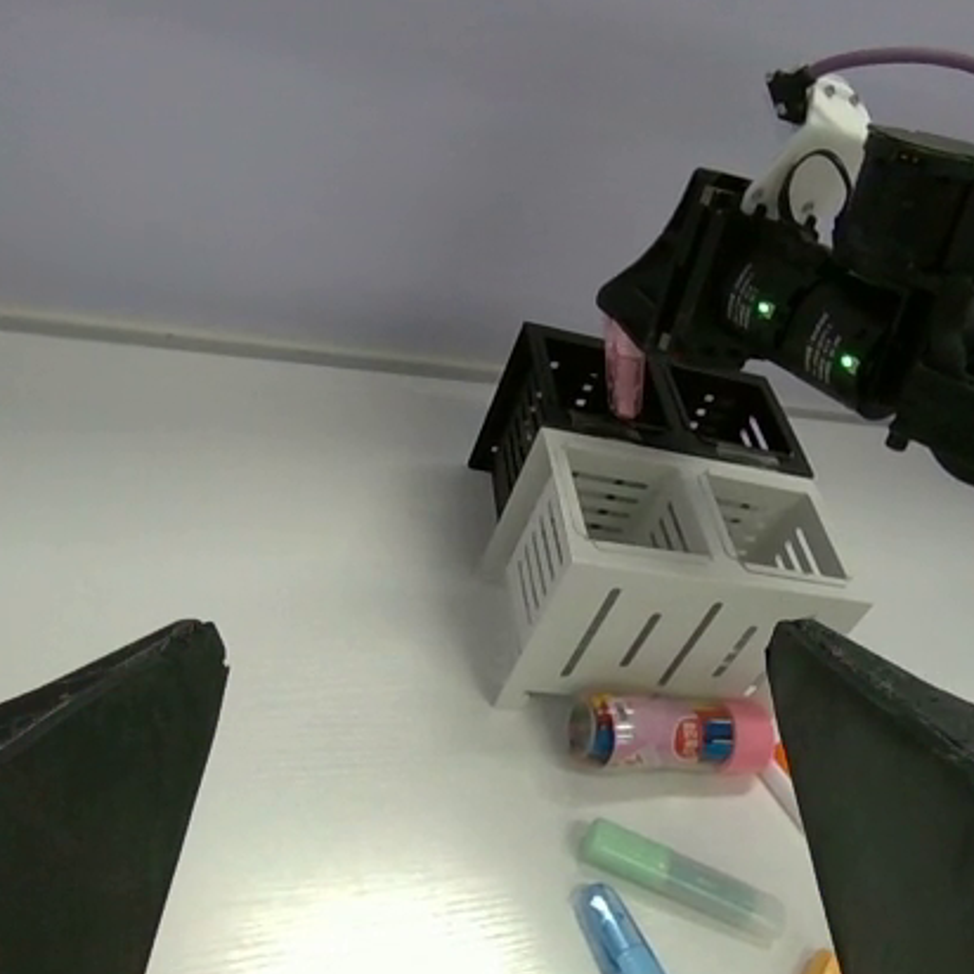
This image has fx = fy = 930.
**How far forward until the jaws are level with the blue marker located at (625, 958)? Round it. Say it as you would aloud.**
Four centimetres

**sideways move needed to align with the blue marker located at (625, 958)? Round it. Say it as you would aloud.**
Five centimetres to the right

